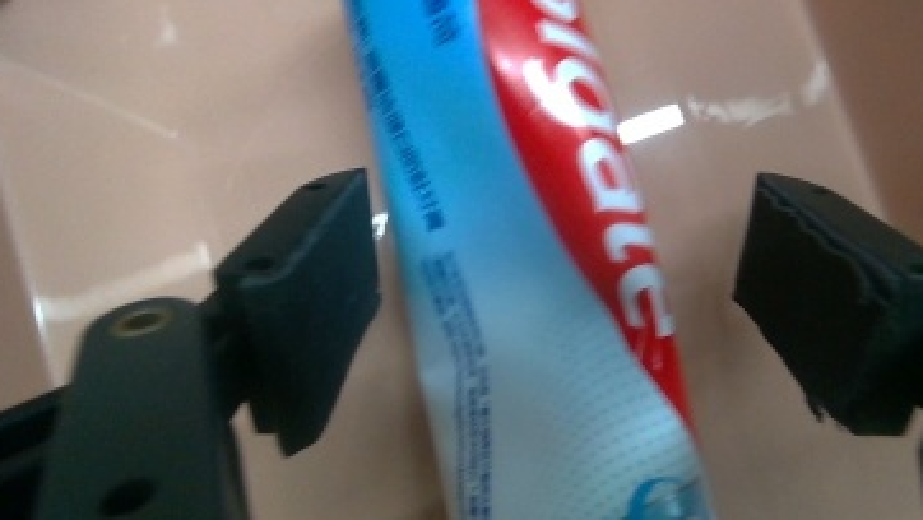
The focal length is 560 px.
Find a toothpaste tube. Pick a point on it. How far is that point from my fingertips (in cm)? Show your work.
Where the fingertips would meet: at (547, 236), depth ~ 10.8 cm
Toothpaste tube: at (536, 286), depth ~ 8.0 cm
Ahead = object depth - fingertip depth = 8.0 - 10.8 = -2.8 cm
Right of the fingertips ~ -0.3 cm
Down from the fingertips ~ 0.8 cm
Distance = sqrt(ahead**2 + right**2 + down**2) = sqrt((-2.8)**2 + (-0.3)**2 + 0.8**2) = 2.9 cm
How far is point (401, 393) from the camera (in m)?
0.116
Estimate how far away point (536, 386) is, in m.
0.081
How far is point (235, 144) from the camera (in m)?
0.117
